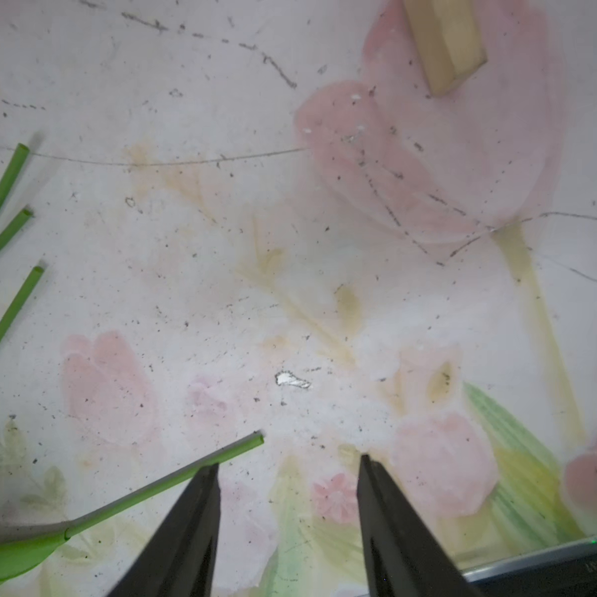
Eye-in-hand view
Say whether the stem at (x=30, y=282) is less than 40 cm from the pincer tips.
yes

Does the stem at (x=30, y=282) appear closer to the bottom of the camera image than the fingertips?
no

